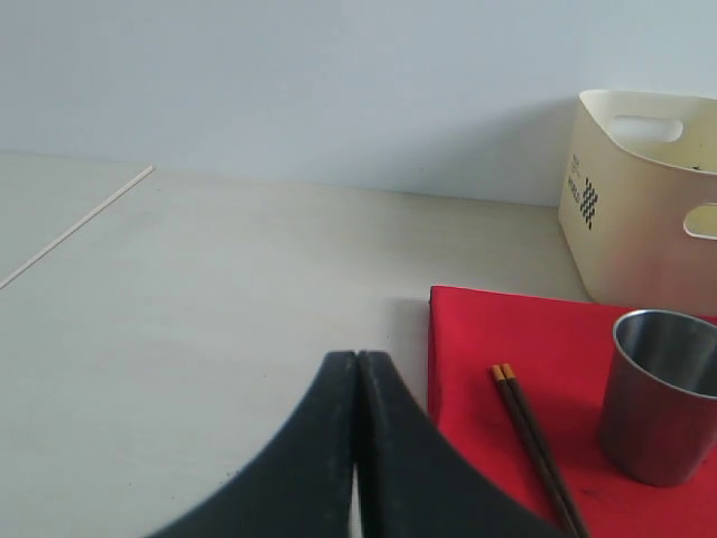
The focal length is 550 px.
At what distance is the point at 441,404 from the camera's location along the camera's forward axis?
36.7 cm

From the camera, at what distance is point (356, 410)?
0.313 ft

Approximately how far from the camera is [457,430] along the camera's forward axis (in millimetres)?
350

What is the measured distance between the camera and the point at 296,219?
62.5 cm

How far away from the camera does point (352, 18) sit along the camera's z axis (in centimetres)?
61.2

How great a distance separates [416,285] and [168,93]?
40.5cm

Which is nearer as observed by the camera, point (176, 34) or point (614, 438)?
point (614, 438)

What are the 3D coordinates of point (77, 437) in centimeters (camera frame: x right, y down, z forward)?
(-17.6, 12.2, 35.2)

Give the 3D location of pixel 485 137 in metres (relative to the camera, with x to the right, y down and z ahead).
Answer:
(0.153, -0.127, 0.655)

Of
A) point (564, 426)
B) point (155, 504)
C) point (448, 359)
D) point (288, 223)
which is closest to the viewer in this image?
point (155, 504)

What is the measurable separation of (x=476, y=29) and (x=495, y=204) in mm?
208

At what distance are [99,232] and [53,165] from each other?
0.222 m

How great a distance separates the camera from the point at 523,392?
0.376m

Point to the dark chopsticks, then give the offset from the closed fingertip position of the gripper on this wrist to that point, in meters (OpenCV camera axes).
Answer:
[539,450], offset (0.108, 0.091, 0.213)

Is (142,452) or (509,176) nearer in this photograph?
(142,452)

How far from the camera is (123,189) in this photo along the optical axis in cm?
67.3

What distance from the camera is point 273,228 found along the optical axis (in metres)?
0.603

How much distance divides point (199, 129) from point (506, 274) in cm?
42.1
